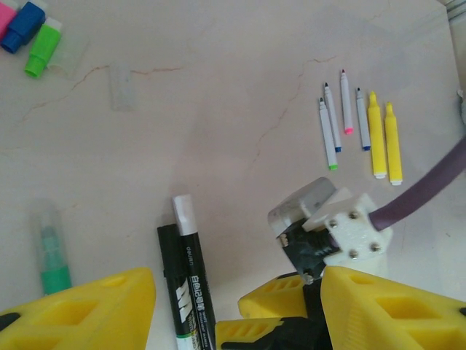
Would nudging the camera rightward bring the green marker at <49, 36> closer to the middle of the view? Answer: No
If the green marker at <49, 36> is tapped gently on its right side as the camera sees it, so it shifts a bit, are the black marker at <175, 271> and the green marker at <49, 36> closer together or further apart afterwards? Answer: Further apart
With y measured downward from the top of the image, whose center has the higher y number, the green marker at <49, 36> or the black cap at <169, 233>? Answer: The black cap
If the picture loses rows of pixels from its bottom, does the black marker at <175, 271> outlast the green marker at <49, 36>? Answer: No
